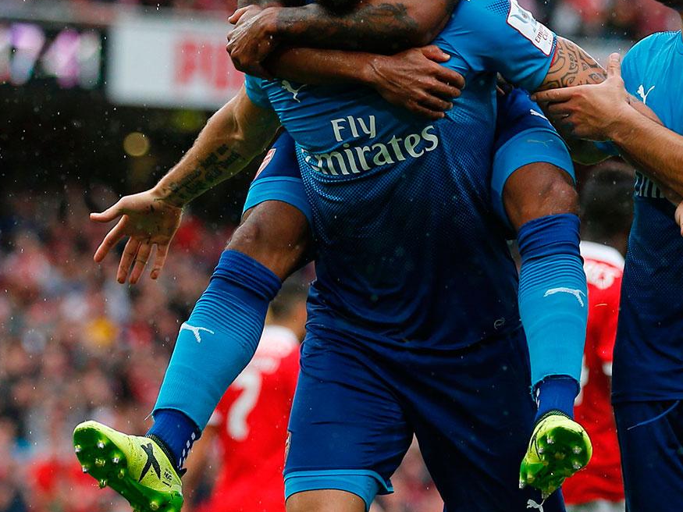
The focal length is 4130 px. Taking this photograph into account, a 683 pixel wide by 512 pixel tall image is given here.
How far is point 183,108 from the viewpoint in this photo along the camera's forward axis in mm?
43934

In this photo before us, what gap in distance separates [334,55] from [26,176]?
3638cm

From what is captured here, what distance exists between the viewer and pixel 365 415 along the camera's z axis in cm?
992

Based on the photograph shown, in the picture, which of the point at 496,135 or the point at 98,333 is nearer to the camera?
the point at 496,135

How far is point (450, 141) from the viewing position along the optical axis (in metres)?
9.91

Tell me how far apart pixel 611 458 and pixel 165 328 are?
2469 cm

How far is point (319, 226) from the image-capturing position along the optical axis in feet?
33.5

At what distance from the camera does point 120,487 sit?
907 cm

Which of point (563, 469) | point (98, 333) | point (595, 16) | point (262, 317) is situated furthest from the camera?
point (595, 16)

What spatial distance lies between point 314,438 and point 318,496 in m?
0.20

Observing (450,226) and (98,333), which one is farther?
(98,333)

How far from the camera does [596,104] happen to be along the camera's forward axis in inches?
381

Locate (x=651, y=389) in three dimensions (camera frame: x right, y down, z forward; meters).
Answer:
(0.74, 0.32, 9.88)

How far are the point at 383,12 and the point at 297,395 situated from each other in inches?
42.1

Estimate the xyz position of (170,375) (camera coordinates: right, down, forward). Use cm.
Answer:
(-41, 29, 988)

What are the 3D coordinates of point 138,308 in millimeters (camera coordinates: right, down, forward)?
(-1991, 518, 40567)

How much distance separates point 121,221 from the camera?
10906 mm

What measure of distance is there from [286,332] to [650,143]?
9.98m

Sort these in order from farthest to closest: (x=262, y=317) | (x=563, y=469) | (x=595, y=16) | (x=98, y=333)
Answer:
1. (x=595, y=16)
2. (x=98, y=333)
3. (x=262, y=317)
4. (x=563, y=469)

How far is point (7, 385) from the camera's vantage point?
36145mm

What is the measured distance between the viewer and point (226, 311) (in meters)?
10.2

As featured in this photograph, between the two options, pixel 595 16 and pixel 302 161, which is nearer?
pixel 302 161

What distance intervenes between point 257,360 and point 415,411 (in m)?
9.26
